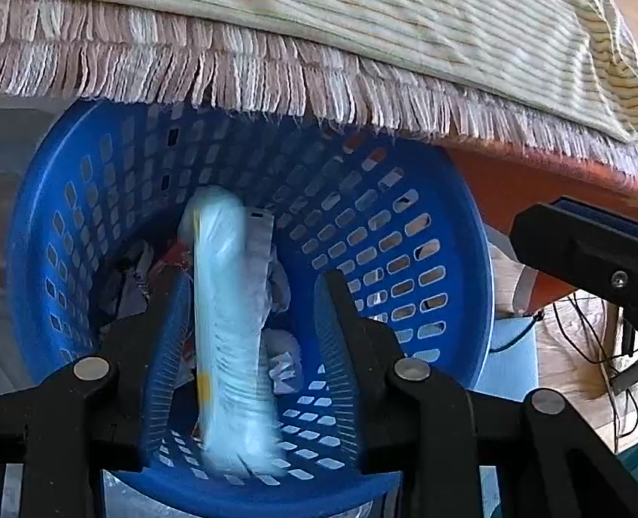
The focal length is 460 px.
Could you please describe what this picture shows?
A black two-fingered gripper is positioned over a blue perforated basket holding a blurry pale blue item and some crumpled plastic, with a striped, fringed cloth along the top.
distance from camera to the fringed throw at (98, 51)? Roughly is fine.
Maybe 6 in.
the depth at the spot at pixel (410, 337)? Roughly is fine.
That's 12 in.
What's the distance to the round blue perforated basket at (429, 246) from the camera position? Roughly is fine.
Somewhere near 12 in.
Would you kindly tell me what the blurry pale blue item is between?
The two gripper fingers.
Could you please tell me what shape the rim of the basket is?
The rim of the basket is round.
Depth estimate for the spot at pixel (561, 374), please. Roughly is fine.
Around 25 in.
